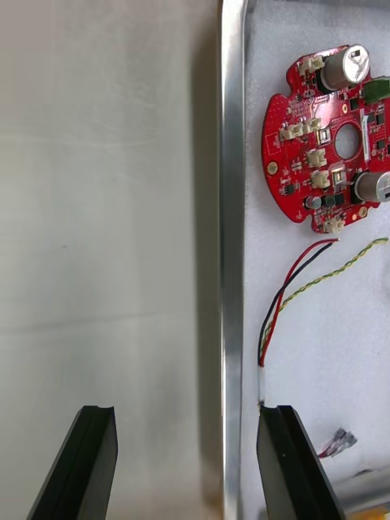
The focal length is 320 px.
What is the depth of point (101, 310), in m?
0.178
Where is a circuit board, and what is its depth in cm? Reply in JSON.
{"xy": [330, 154], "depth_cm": 17.4}
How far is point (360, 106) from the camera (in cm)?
17.1
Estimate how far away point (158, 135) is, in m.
0.160
